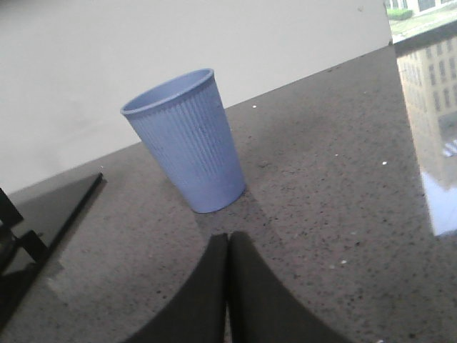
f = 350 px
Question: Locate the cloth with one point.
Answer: Not in this picture

